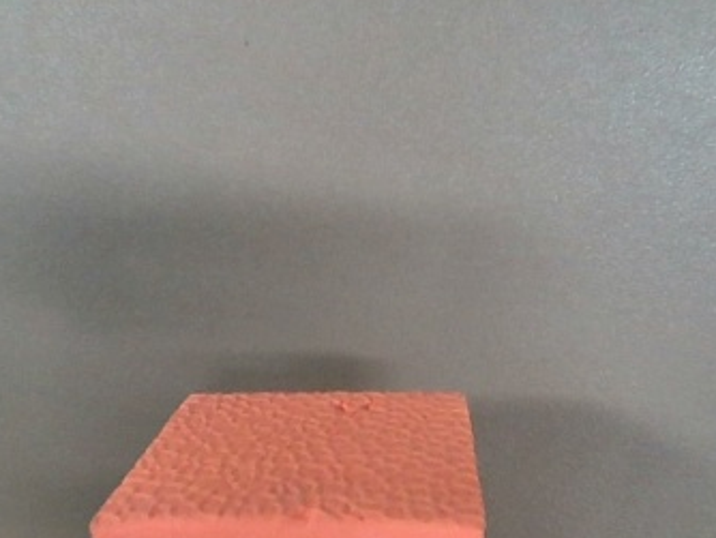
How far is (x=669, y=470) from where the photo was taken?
218 mm

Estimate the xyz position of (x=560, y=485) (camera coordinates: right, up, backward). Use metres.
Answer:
(0.055, -0.059, -0.223)

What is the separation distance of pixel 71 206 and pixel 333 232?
75mm

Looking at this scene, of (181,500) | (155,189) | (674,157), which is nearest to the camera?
(181,500)

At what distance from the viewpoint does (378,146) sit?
0.220 m

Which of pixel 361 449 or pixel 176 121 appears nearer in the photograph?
pixel 361 449

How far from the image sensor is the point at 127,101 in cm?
22.9

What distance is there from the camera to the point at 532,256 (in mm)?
217

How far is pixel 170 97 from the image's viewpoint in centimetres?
22.7

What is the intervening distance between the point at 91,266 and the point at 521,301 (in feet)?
0.396

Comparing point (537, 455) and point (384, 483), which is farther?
point (537, 455)

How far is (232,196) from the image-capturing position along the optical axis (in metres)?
0.228

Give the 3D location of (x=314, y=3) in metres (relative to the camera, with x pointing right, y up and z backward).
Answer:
(-0.012, 0.069, -0.219)

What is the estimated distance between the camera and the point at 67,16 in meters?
0.229

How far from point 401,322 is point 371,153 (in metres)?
0.046

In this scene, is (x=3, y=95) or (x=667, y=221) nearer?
(x=667, y=221)

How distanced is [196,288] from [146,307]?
16 mm

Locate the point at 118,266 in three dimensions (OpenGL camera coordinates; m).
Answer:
(-0.068, 0.000, -0.235)

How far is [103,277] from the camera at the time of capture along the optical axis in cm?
23.6

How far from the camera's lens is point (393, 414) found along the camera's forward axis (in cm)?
15.4

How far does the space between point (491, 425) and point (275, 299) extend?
0.224 feet

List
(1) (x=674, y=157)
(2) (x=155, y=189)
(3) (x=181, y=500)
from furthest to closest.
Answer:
1. (2) (x=155, y=189)
2. (1) (x=674, y=157)
3. (3) (x=181, y=500)

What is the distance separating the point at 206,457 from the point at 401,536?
4.1 cm
